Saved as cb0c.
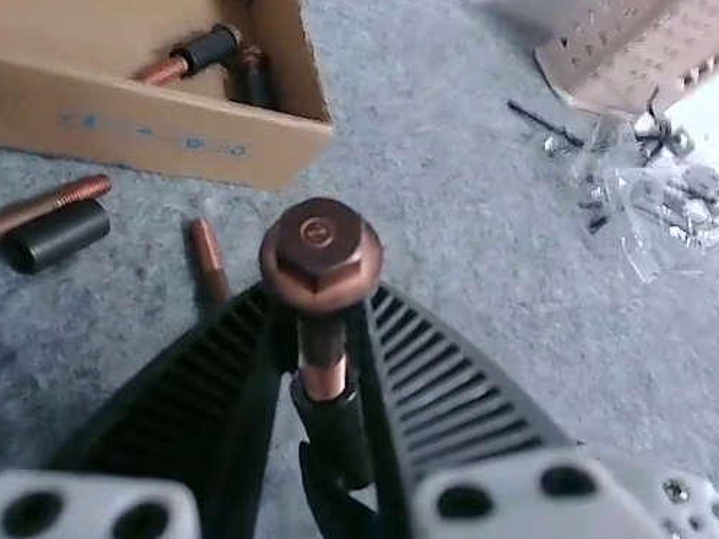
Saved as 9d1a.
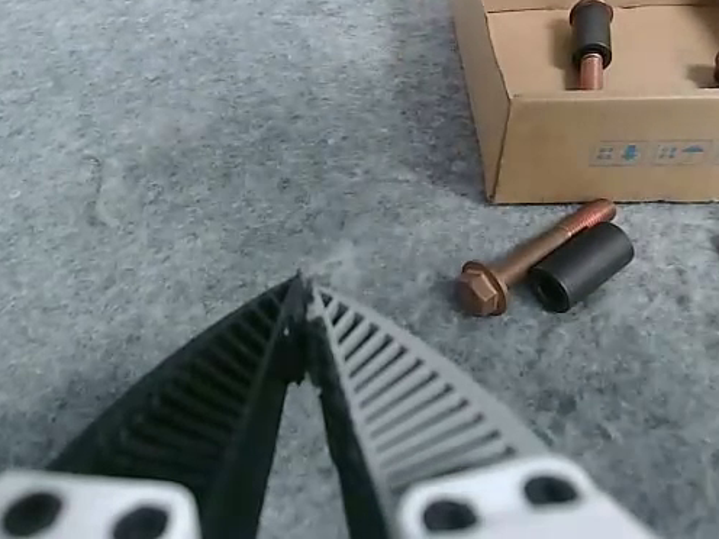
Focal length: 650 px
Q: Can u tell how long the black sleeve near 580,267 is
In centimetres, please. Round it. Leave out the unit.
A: 4
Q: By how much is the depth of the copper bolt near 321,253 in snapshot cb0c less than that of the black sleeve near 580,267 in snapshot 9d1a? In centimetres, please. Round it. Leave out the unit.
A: 11
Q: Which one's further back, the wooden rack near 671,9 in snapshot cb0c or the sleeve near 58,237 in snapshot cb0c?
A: wooden rack
